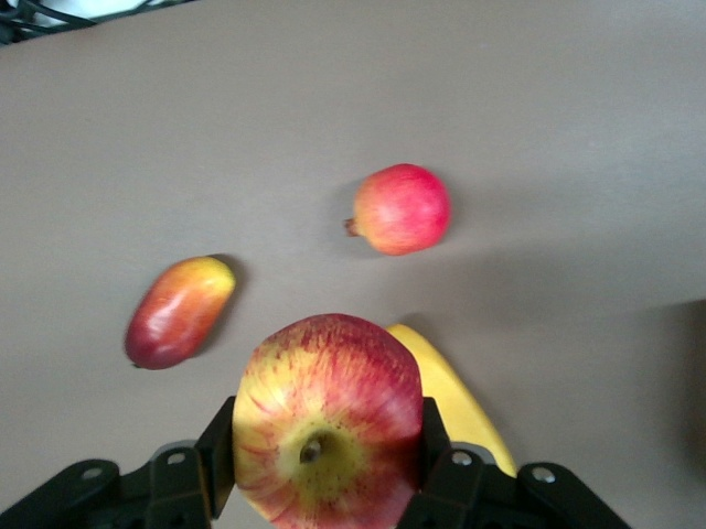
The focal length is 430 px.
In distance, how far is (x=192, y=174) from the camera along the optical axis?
40.4cm

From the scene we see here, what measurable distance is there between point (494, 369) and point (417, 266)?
0.402 feet

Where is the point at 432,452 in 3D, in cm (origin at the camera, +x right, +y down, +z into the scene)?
(2.2, 5.3, 12.2)

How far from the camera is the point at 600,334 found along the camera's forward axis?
1.284 ft

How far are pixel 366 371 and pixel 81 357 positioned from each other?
0.417 m

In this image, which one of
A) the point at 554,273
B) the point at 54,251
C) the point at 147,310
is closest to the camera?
the point at 147,310

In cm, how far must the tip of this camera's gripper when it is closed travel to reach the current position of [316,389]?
4.7

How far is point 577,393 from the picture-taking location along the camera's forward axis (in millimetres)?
398

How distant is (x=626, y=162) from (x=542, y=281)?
0.127 meters

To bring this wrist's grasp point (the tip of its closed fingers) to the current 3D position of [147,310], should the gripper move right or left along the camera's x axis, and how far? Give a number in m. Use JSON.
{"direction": "left", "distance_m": 0.168}

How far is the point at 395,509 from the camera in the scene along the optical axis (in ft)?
0.417

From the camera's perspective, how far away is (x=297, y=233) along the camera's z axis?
40.2 centimetres

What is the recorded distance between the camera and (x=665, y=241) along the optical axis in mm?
379

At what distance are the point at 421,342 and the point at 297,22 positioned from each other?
0.307 m

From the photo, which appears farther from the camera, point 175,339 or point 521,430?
point 521,430

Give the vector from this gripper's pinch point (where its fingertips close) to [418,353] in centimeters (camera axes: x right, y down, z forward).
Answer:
(6.2, 0.8, 19.2)

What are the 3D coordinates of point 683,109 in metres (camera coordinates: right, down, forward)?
(0.283, -0.138, 0.367)

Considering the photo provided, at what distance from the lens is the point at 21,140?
0.413 m

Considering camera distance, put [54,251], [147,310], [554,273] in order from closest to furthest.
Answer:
1. [147,310]
2. [554,273]
3. [54,251]

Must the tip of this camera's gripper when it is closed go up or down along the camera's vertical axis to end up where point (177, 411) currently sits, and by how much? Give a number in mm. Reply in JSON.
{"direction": "down", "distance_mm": 82}

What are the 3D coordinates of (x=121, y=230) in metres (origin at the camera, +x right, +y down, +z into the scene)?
(-0.229, -0.037, 0.414)

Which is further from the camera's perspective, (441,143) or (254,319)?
(254,319)

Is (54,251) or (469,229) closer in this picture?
(469,229)

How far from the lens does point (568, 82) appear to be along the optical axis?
0.371 metres

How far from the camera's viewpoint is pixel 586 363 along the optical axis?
39.5 centimetres

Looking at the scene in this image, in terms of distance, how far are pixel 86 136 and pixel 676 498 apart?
2.165 ft

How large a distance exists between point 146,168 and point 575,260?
0.410m
